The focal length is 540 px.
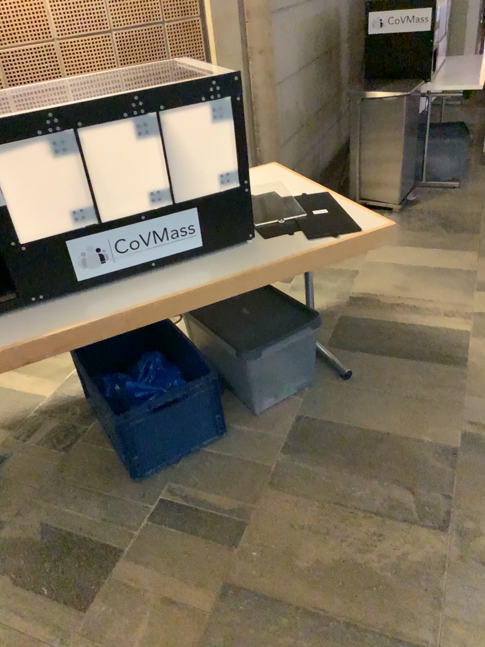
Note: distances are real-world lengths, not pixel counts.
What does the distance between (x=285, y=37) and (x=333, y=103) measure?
1.47 m

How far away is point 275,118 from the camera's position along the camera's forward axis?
3.43 meters

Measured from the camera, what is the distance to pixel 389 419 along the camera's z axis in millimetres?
2063

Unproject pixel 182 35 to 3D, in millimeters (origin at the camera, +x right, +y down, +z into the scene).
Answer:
(-287, -1369, 2539)

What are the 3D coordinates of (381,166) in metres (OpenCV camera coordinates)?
(0.94, -1.06, 3.63)

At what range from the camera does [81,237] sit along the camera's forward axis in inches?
60.4

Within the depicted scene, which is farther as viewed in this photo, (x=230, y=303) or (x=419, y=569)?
(x=230, y=303)

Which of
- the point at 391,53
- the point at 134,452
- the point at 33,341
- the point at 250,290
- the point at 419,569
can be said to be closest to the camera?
the point at 33,341

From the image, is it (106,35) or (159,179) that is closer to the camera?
(159,179)

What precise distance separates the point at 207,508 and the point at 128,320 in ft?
2.34

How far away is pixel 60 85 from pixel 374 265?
1.99m

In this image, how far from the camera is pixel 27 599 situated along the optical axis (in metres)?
1.61

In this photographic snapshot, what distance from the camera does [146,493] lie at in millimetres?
1892

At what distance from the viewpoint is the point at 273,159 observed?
3.38m

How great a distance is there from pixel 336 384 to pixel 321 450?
0.38 metres

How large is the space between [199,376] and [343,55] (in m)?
3.81

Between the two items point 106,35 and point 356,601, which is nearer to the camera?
point 356,601

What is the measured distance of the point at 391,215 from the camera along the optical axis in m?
3.61

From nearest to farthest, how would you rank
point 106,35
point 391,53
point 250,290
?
point 250,290 < point 106,35 < point 391,53

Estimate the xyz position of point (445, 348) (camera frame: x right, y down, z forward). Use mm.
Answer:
(894, 112, 2378)

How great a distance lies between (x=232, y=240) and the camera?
69.6 inches

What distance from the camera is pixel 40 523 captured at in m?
1.83

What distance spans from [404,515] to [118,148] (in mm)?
1395
